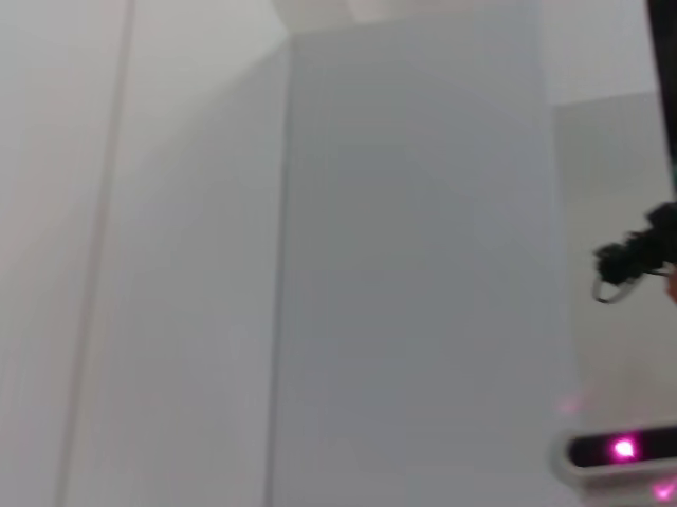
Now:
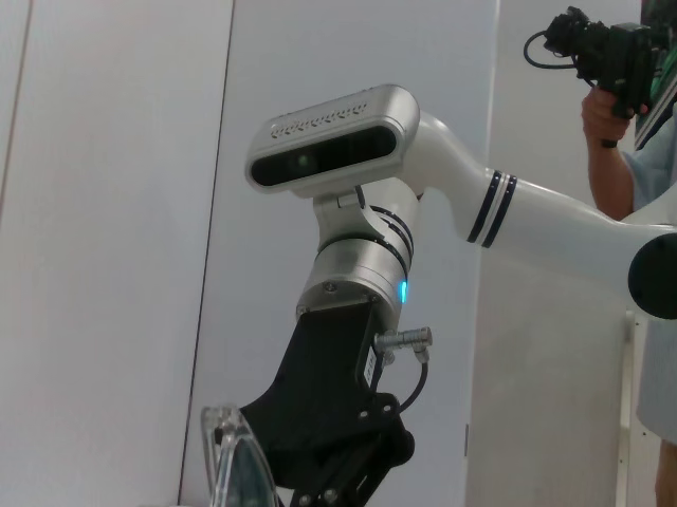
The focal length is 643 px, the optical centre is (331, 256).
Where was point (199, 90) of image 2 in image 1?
[258, 272]
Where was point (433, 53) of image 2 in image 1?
[494, 211]
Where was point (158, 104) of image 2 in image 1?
[221, 295]
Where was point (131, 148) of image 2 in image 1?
[198, 348]
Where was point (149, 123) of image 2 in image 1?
[214, 317]
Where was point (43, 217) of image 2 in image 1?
[115, 449]
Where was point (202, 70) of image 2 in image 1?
[260, 252]
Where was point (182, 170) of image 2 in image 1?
[246, 360]
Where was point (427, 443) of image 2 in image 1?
out of view
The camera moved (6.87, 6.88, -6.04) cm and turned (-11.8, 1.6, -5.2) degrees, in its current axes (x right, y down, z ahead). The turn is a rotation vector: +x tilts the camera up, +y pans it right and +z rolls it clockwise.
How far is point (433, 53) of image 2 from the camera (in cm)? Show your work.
Match in image 1: (494, 211)
Lens distortion: small
Corrected for the turn = (494, 211) rotated by (11.8, -1.6, 5.2) degrees = (490, 90)
Disparity in x = 490 - 433 = 57 px
Pixels from centre = 490 - 331 = 159 px
Depth = (focal length · move right - pixels from centre · move ahead) / disparity = (643 · 6.87 - 159 · (-6.04)) / 57 = (4417.41 - (-960.36)) / 57 = 5377.77 / 57 = 94.3 cm
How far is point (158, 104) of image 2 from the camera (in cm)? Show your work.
Match in image 1: (221, 295)
Lens distortion: small
Corrected for the turn = (221, 295) rotated by (11.8, -1.6, 5.2) degrees = (204, 151)
Disparity in y = 151 - 104 = 47 px
Pixels from centre = 151 - 256 = -105 px
Depth = (focal length · move down - pixels from centre · move ahead) / disparity = (643 · 6.88 - (-105) · (-6.04)) / 47 = (4423.84 - 634.2) / 47 = 3789.64 / 47 = 80.6 cm
